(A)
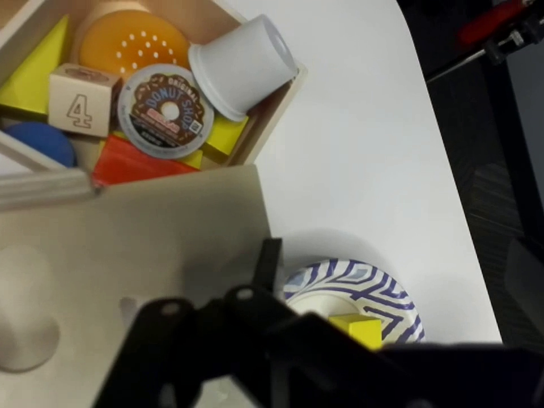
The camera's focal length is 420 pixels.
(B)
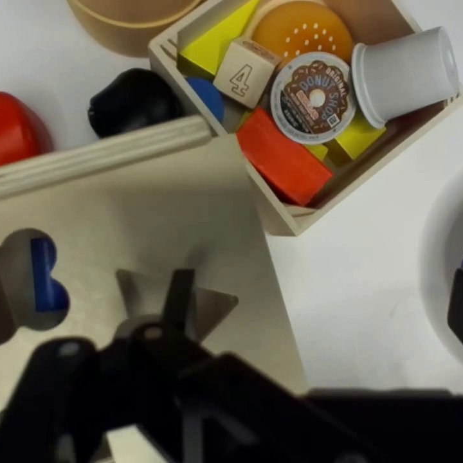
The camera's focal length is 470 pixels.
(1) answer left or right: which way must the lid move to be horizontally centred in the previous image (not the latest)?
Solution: right
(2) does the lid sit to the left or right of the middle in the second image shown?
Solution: right
